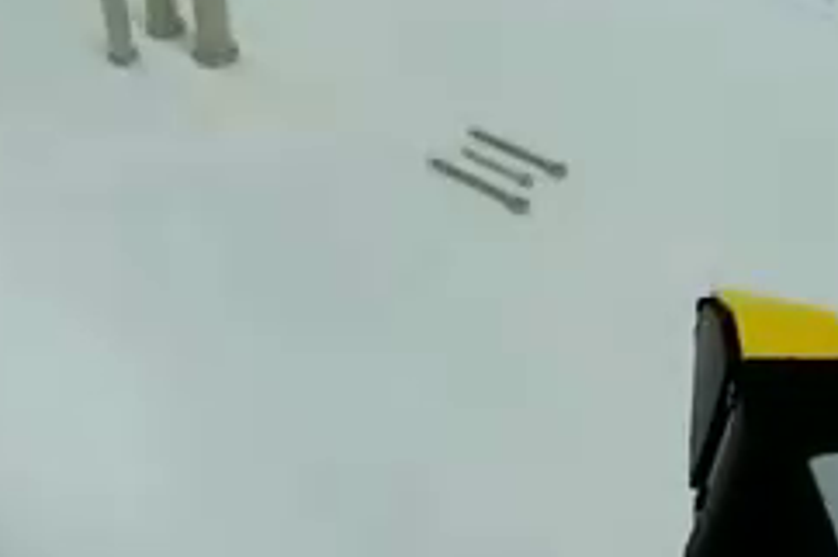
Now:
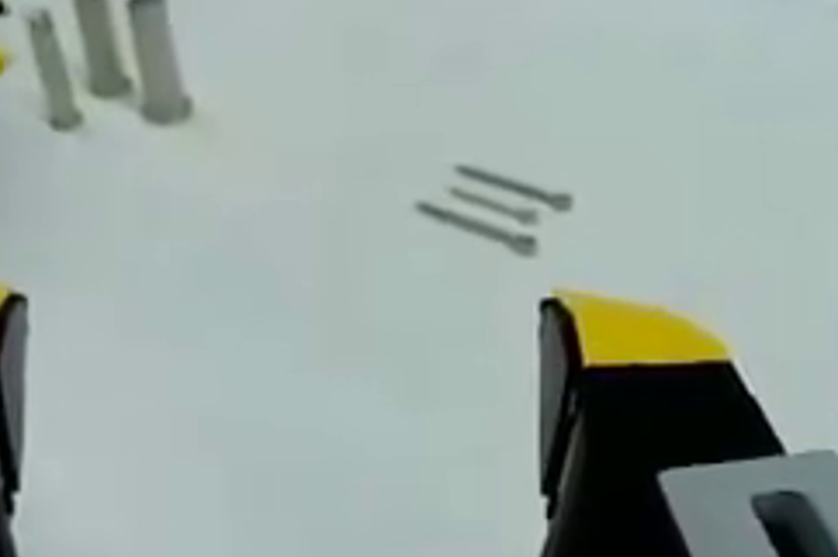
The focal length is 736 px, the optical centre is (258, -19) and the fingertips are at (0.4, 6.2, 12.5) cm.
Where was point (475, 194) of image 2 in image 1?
[483, 156]
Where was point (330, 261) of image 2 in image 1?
[348, 203]
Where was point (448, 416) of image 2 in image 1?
[436, 353]
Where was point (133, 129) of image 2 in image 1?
[183, 70]
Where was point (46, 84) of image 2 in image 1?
[107, 23]
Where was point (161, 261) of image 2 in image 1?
[197, 190]
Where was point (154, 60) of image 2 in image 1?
[208, 9]
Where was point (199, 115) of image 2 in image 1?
[244, 61]
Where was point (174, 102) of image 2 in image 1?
[223, 48]
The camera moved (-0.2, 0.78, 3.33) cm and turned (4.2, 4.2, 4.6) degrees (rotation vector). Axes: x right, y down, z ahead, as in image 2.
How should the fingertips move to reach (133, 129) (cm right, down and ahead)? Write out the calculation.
In image 1: (183, 70)
Lens distortion: small
Without the rotation = (183, 70) rotated by (-4.2, -4.2, -4.6) degrees = (137, 135)
Parallax in y = 135 - 129 = 6 px, too small to triangulate
Depth ~ 36.1 cm
Right of the camera ~ -6.3 cm
Down from the camera ~ 7.5 cm
From the fingertips = (right, down, depth) - fingertips = (-6.3, 7.5, 36.1) - (0.4, 6.2, 12.5) = (-6.7, 1.3, 23.6) cm
Is that point where the fingertips would close? no
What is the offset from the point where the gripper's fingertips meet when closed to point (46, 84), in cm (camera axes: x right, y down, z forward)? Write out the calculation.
In image 1: (107, 23)
Lens distortion: small
Without the rotation = (107, 23) rotated by (-4.2, -4.2, -4.6) degrees = (55, 93)
Parallax in x = 55 - 46 = 9 px, too small to triangulate
Depth ~ 36.5 cm
Right of the camera ~ -10.9 cm
Down from the camera ~ 5.3 cm
From the fingertips = (right, down, depth) - fingertips = (-10.9, 5.3, 36.5) - (0.4, 6.2, 12.5) = (-11.3, -0.9, 24.0) cm
Is that point where the fingertips would close? no
